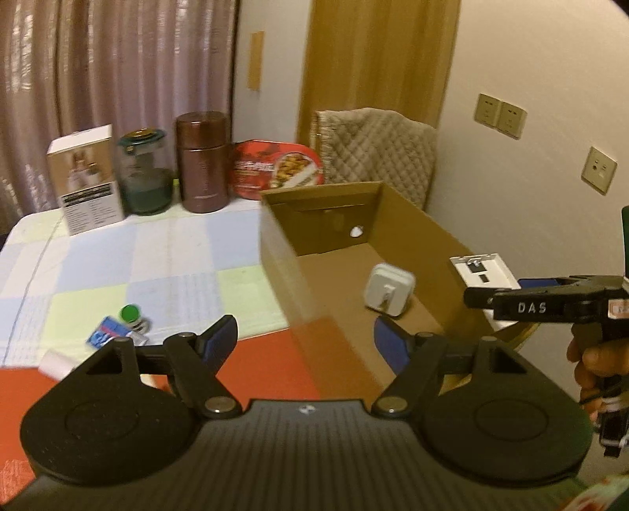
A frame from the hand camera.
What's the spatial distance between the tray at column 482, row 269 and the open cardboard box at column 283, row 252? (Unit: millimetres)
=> ~220 mm
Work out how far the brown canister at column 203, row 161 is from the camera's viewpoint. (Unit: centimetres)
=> ~52.1 cm
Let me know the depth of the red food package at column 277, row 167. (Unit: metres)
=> ~0.606 m
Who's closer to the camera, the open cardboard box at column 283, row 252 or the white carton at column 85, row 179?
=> The open cardboard box
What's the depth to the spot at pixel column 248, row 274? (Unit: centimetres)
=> ~45.2 cm
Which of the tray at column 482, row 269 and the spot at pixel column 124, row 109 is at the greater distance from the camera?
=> The spot at pixel column 124, row 109
